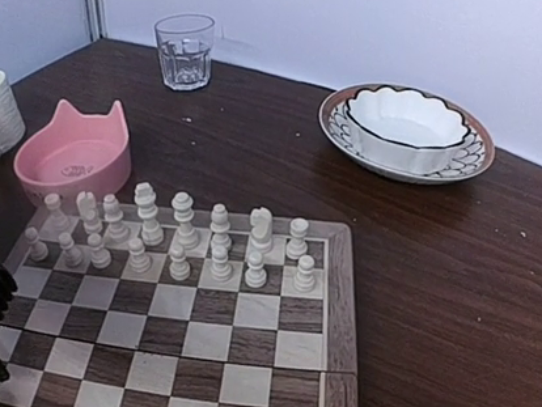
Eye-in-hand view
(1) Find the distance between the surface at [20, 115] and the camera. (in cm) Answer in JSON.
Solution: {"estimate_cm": 51.4}
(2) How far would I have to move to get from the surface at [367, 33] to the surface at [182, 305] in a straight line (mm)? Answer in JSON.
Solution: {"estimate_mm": 453}
